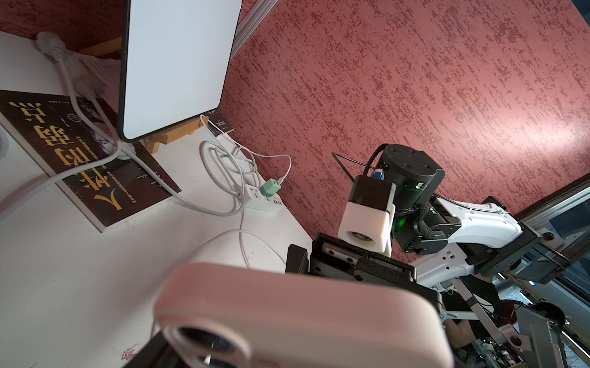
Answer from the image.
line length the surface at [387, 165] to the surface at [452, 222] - 14.8 cm
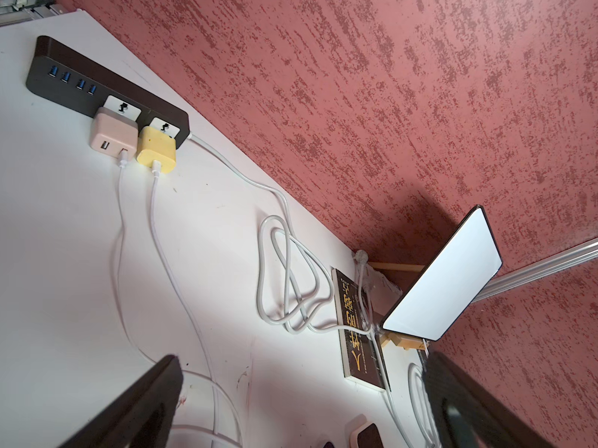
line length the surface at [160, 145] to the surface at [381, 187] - 45.0 cm
